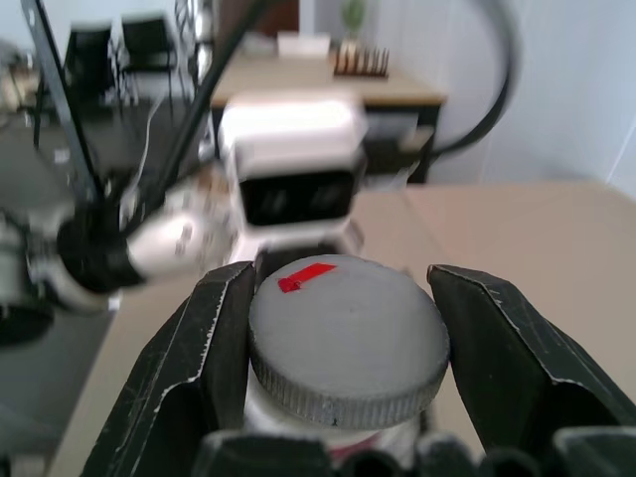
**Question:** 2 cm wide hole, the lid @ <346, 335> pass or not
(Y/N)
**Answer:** N

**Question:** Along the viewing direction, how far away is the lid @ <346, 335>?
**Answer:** around 9 cm

